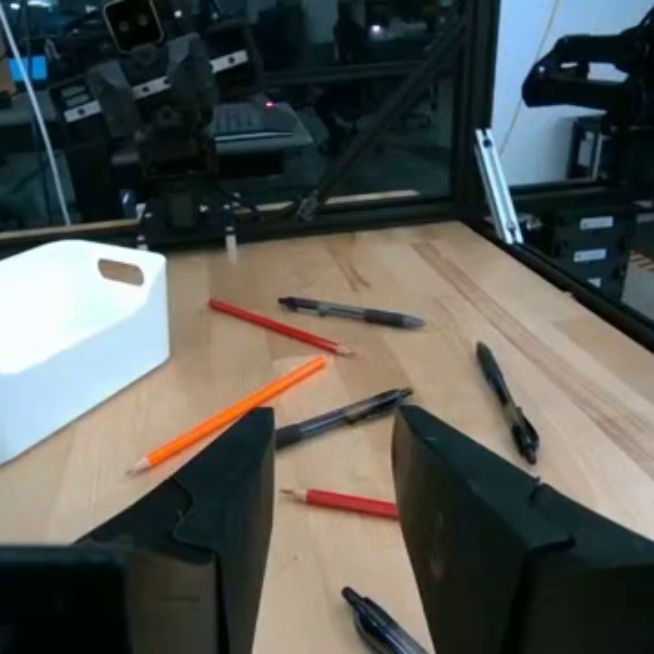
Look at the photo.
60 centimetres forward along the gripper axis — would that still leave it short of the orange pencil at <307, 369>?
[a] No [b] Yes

[a] No

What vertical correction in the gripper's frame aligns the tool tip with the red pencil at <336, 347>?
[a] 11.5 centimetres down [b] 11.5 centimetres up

[a] 11.5 centimetres down

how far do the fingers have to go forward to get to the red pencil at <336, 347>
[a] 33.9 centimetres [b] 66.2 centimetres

[a] 33.9 centimetres

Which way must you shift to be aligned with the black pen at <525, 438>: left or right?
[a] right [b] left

[a] right

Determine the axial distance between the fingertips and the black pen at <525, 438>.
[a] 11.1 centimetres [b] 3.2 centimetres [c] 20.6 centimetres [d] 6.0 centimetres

[c] 20.6 centimetres

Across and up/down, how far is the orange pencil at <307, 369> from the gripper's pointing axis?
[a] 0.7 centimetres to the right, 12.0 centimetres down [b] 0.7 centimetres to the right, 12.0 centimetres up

[a] 0.7 centimetres to the right, 12.0 centimetres down

